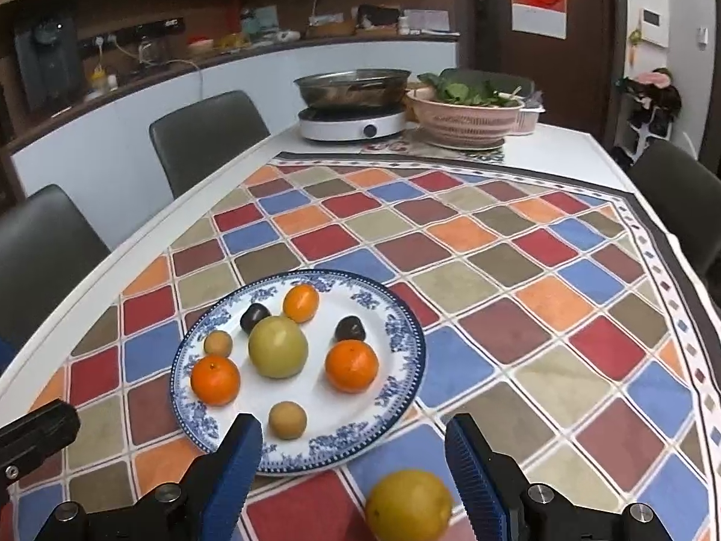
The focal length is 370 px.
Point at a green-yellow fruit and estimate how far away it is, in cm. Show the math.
Location: (275, 344)
Edges: (278, 315), (278, 378)
Size in the image = 378 - 315 = 63 px
Physical size ≈ 4.9 cm
Depth = focal length * physical size / size in the image = 370 * 4.9 / 63 = 28.8 cm
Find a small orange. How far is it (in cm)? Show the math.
Location: (349, 363)
Edges: (332, 347), (370, 384)
Size in the image = sqrt((370 - 332)^2 + (384 - 347)^2) = 53 px
Physical size ≈ 3.9 cm
Depth = focal length * physical size / size in the image = 370 * 3.9 / 53 = 27.2 cm
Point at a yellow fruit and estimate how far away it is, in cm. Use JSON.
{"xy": [409, 507], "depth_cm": 17.5}
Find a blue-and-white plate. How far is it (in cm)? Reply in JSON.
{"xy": [346, 426], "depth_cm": 25.4}
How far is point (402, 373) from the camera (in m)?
0.280
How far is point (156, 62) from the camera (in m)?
1.143
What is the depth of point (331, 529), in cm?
20.7
